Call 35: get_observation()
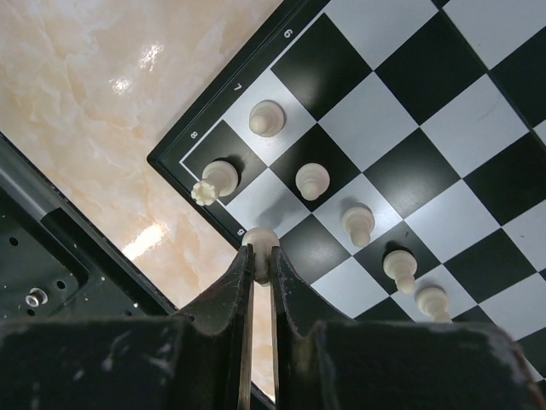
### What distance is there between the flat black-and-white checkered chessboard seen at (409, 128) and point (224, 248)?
12.2 cm

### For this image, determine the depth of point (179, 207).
19.9 cm

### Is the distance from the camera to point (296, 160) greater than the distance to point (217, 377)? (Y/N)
Y

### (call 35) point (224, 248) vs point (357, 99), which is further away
point (224, 248)

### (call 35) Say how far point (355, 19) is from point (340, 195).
7.6 cm

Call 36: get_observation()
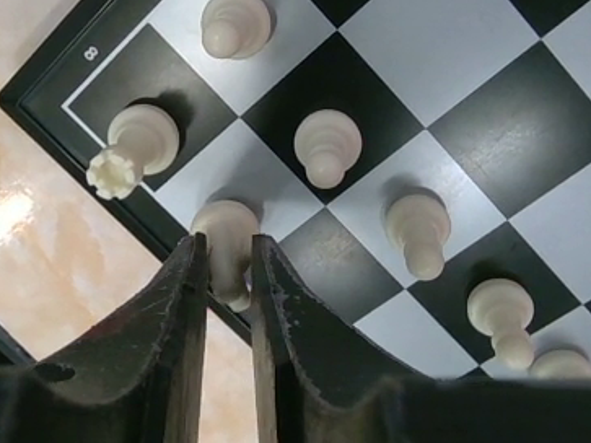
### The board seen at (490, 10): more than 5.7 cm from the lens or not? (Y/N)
Y

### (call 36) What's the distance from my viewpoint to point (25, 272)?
20.2 cm

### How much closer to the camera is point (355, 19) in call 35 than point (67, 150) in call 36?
2.7 cm

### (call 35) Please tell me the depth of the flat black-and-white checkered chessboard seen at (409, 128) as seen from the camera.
14.7 cm

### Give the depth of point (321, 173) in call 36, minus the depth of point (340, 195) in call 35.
-2.7 cm

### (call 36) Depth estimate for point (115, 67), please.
15.1 cm

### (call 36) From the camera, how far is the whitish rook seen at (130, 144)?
14.6 cm

